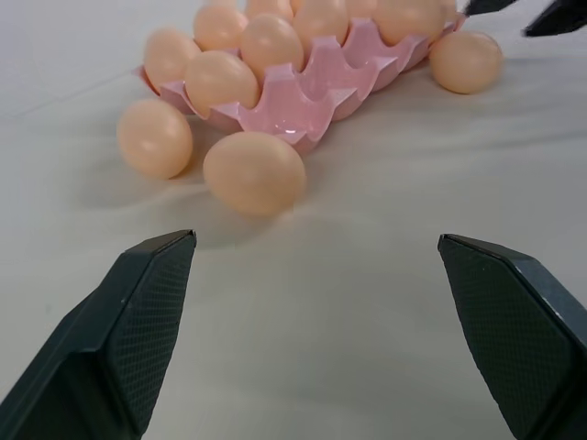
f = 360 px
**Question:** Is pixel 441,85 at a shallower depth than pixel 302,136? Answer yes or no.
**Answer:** no

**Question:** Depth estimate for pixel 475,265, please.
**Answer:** The distance from the camera to pixel 475,265 is 8.4 cm.

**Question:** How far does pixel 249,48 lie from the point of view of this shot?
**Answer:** From the lens, pixel 249,48 is about 21.4 cm away.

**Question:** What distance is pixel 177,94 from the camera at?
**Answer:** Measured from the camera, pixel 177,94 is 20.5 cm away.

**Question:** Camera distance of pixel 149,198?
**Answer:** Pixel 149,198 lies at roughly 20.4 cm from the camera.

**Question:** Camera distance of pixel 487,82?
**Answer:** Relative to the camera, pixel 487,82 sits at a depth of 23.7 cm.

